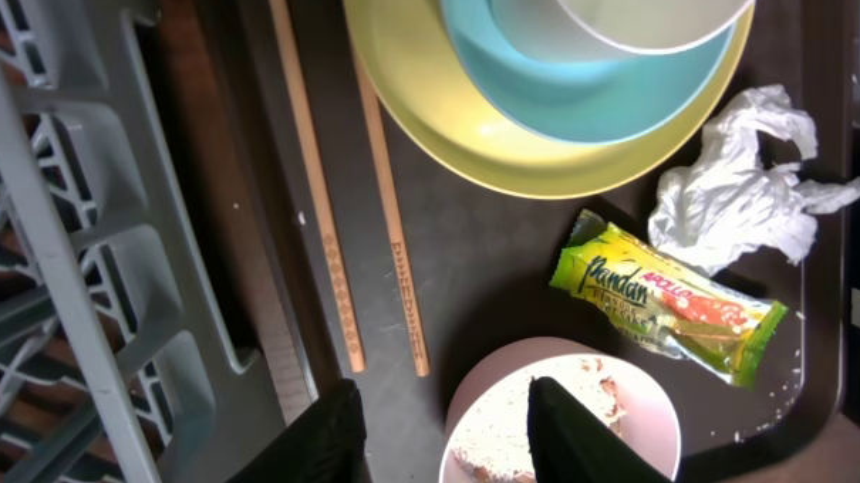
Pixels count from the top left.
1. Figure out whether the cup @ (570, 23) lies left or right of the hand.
That's right.
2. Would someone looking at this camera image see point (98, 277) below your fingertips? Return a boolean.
False.
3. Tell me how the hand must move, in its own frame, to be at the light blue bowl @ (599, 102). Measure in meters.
You'd move 0.072 meters to the right, 0.036 meters up and 0.144 meters forward.
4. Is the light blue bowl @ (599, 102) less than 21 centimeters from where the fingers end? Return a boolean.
true
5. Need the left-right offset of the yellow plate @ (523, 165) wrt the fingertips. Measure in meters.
Around 0.041 meters to the right.
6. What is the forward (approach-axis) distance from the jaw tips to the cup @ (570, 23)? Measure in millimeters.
Approx. 78 millimeters.
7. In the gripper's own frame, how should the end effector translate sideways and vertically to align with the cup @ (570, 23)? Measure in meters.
To center the cup @ (570, 23) on the tool axis, the gripper moves 0.039 meters to the right and 0.070 meters up.
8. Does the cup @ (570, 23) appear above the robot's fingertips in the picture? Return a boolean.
True.
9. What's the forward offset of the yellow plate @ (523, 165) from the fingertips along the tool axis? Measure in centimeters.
Estimated 14.6 centimeters.
